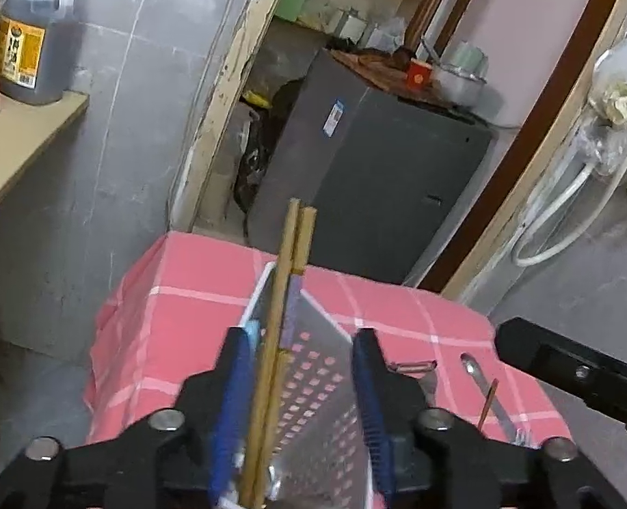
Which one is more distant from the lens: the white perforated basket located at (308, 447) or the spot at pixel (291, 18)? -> spot at pixel (291, 18)
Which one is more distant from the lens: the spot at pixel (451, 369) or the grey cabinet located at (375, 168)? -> grey cabinet located at (375, 168)
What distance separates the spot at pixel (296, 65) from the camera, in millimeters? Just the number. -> 1805
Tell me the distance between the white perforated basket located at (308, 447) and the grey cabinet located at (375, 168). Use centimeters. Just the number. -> 104.6
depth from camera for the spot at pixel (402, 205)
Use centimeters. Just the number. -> 130.5
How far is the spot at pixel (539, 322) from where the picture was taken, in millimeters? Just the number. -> 925
